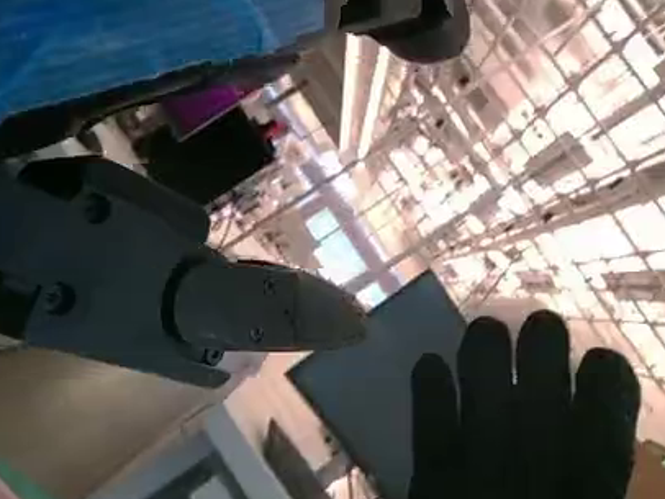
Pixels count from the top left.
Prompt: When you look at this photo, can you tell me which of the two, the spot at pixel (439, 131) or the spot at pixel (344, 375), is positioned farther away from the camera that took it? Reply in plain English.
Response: The spot at pixel (439, 131), I'd say.

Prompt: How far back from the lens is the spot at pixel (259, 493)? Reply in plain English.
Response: Its depth is about 1.03 m.

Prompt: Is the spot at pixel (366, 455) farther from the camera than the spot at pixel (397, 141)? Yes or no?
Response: no

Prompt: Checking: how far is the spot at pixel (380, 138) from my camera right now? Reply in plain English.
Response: Roughly 5.66 m.

